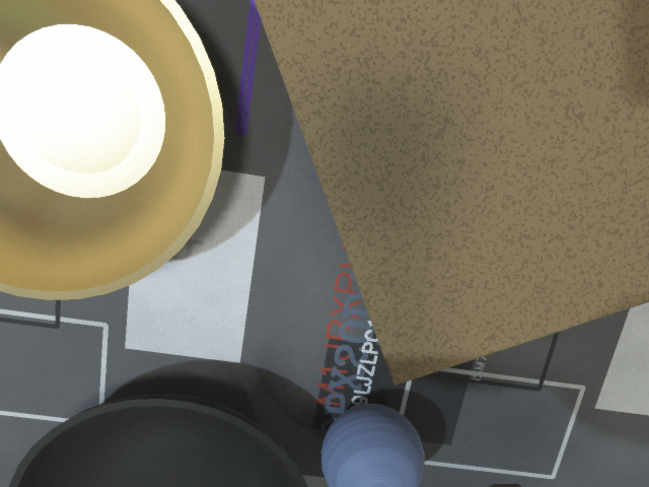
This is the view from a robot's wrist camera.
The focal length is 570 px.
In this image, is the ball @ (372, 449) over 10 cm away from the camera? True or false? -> true
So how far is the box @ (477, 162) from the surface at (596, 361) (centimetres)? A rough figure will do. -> Roughly 13 cm.
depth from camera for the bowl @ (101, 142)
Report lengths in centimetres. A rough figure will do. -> I'd say 20 cm.
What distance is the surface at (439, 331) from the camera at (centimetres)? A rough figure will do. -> Its depth is about 18 cm.
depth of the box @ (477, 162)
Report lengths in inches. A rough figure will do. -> About 6 in.
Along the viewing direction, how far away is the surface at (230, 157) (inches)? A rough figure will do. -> Roughly 8 in.
